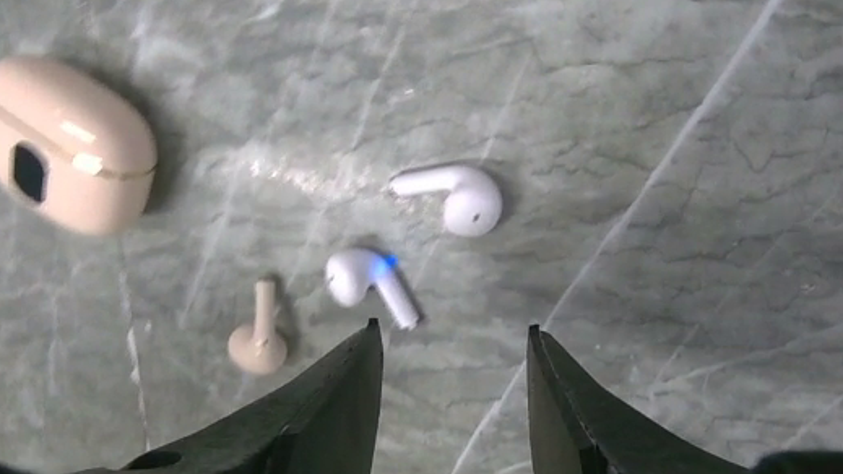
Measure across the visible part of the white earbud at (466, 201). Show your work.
Real size ≈ 2.5 cm
Edge pixels: (420, 170), (496, 222)
Size in pixels = √((496 − 420)² + (222 − 170)²) = 92 px
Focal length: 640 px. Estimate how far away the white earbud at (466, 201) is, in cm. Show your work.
Depth = focal length × real size ÷ size in pixels = 640 × 2.5 ÷ 92 = 17.4 cm
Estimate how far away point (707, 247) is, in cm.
16.4
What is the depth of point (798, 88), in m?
0.146
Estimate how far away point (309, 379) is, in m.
0.109
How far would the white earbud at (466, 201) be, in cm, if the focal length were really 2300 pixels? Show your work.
Depth = focal length × real size ÷ size in pixels = 2300 × 2.5 ÷ 92 = 62.5 cm
